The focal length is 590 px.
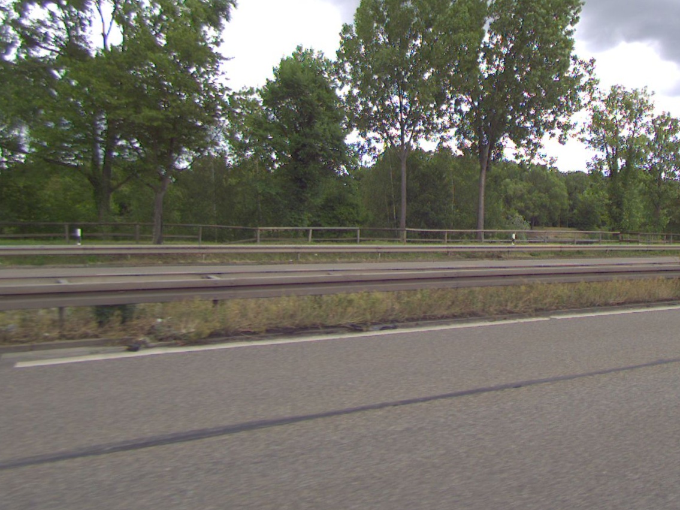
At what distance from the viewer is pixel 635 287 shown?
39.7 ft

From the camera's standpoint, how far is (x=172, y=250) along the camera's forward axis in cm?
2451

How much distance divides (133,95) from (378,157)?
881 inches

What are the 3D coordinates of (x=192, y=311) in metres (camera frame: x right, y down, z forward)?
(-2.03, 0.76, 8.61)

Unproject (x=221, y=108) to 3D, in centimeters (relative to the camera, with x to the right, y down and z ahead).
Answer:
(-446, -539, 2312)

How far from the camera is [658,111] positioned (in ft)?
155

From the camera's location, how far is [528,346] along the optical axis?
7.36 meters

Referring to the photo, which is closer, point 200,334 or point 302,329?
point 200,334

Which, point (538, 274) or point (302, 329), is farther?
point (538, 274)

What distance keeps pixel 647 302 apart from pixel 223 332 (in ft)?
28.2

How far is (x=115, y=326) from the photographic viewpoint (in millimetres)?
8190

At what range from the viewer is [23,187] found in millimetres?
31249

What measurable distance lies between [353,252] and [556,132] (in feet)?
61.2

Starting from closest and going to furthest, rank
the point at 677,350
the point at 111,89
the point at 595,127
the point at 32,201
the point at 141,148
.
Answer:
1. the point at 677,350
2. the point at 111,89
3. the point at 141,148
4. the point at 32,201
5. the point at 595,127

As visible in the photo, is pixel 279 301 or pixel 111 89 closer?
pixel 279 301

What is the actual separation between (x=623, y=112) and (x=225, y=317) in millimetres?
45543

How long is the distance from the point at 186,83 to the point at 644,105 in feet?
125

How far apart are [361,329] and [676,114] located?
49.2 metres

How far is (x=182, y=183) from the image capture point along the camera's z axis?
109 ft

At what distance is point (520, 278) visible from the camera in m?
11.1

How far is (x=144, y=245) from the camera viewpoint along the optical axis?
23.6 m

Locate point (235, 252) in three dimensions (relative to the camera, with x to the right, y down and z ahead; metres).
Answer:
(-4.29, -0.13, 25.54)

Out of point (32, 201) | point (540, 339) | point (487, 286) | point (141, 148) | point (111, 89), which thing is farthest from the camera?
point (32, 201)
